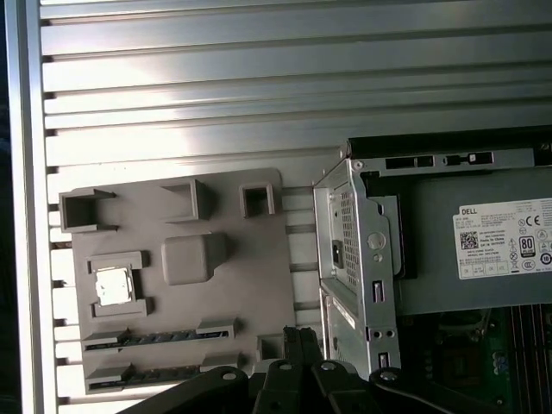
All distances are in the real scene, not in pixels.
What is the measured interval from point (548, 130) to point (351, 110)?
0.198 meters

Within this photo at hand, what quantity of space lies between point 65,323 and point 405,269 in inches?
13.79

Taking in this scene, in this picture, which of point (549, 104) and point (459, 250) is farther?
point (549, 104)

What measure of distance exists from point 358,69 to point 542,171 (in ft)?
0.720

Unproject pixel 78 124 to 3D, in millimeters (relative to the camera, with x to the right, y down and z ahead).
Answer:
(-210, -92, 359)

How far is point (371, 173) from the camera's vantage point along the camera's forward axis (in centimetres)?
18.8

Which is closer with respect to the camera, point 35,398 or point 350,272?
point 350,272

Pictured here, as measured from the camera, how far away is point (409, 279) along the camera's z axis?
0.641ft

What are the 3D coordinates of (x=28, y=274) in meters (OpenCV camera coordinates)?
(-0.258, 0.066, 0.351)

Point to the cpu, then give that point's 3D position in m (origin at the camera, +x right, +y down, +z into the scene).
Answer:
(115, 285), at (-0.158, 0.073, 0.333)

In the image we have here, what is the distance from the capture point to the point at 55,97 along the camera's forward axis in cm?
36.1

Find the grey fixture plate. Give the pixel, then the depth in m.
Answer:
(251, 260), 0.348 m

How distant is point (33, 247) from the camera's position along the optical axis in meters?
0.355

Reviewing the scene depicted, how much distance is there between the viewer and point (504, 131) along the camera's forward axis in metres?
0.188

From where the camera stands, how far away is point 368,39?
1.193 ft

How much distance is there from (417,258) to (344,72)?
24.2cm

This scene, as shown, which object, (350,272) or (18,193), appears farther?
(18,193)

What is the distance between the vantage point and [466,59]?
363 millimetres

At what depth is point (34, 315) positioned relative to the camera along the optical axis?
1.153 ft
